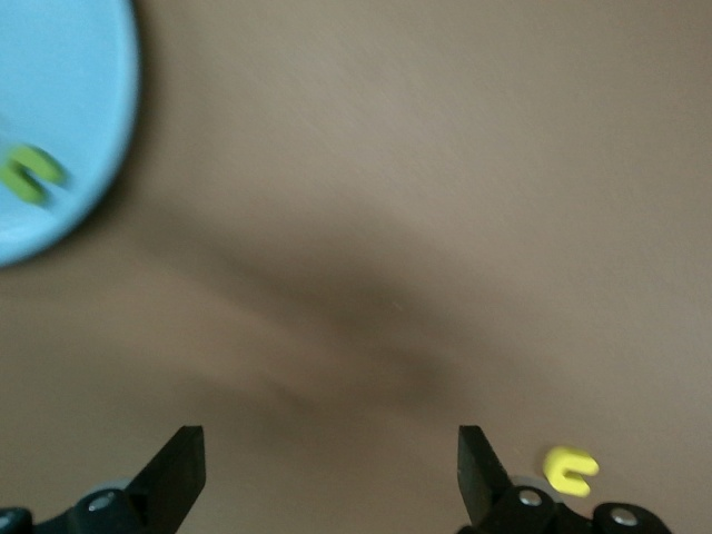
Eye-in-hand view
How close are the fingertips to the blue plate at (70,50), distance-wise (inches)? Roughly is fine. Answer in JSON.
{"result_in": 8}
